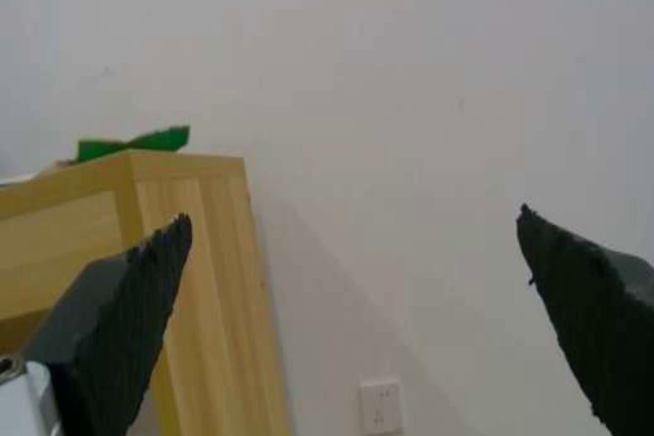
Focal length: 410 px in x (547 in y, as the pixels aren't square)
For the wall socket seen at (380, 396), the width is 8.5 centimeters.
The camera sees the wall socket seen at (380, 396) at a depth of 86.7 centimeters.
